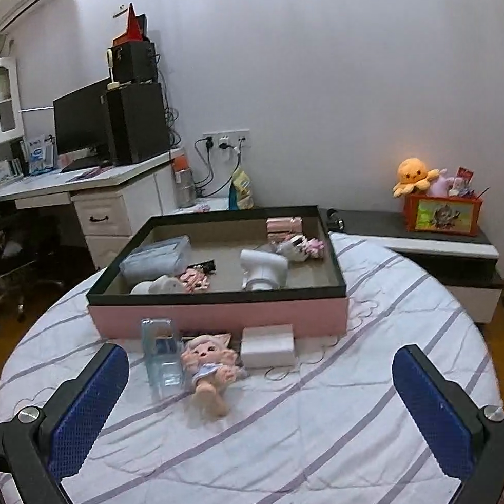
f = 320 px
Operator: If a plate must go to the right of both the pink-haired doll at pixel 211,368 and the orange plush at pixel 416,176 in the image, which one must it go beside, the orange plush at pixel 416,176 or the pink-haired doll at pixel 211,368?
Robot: the orange plush
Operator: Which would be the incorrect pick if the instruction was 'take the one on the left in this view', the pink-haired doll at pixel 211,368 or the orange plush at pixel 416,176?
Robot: the orange plush
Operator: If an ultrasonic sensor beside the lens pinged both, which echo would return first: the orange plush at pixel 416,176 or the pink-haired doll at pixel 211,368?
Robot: the pink-haired doll
